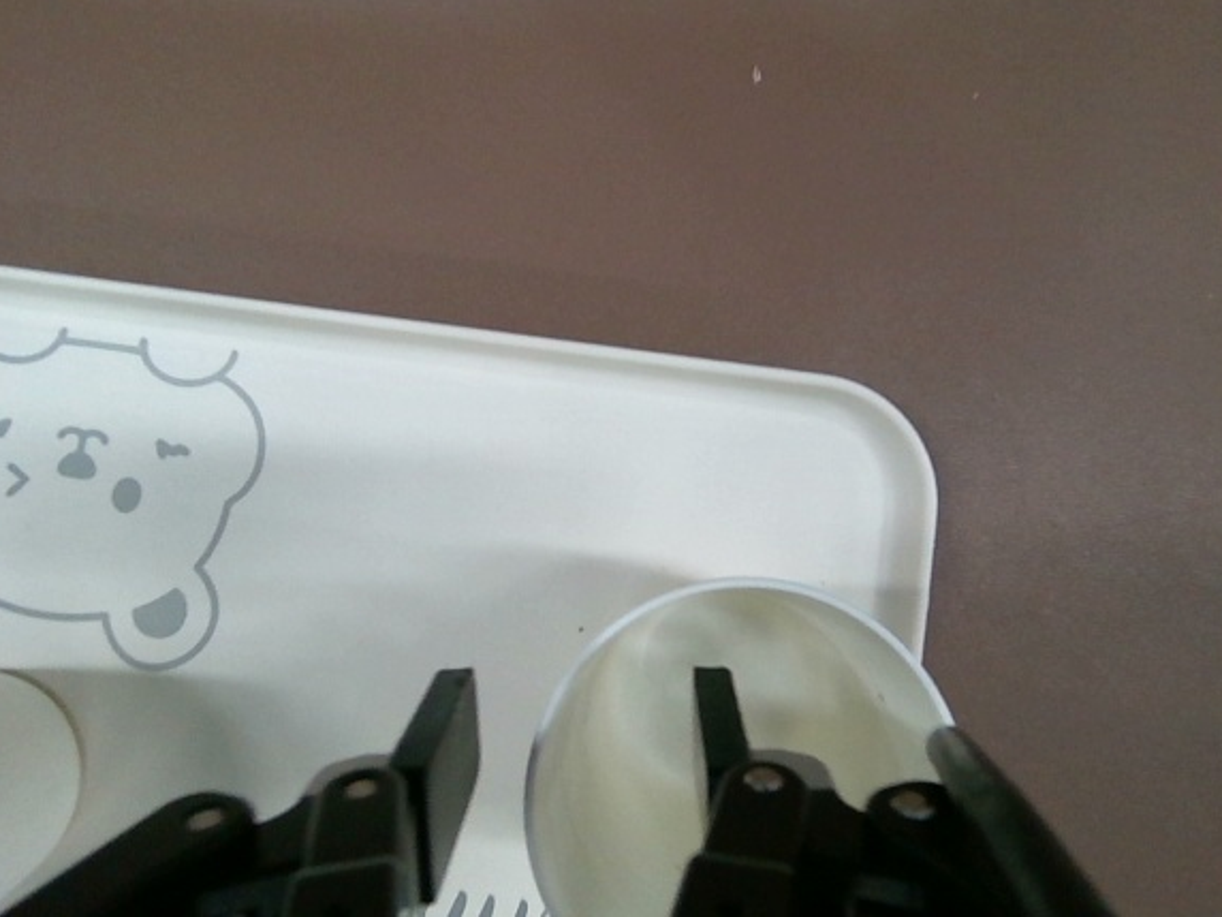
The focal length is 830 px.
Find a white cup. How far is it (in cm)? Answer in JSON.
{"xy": [832, 691], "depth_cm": 20.1}
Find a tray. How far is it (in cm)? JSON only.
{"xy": [238, 516], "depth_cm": 23.0}
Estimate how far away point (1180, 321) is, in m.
0.236
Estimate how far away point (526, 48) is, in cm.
24.6
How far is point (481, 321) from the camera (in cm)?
23.6
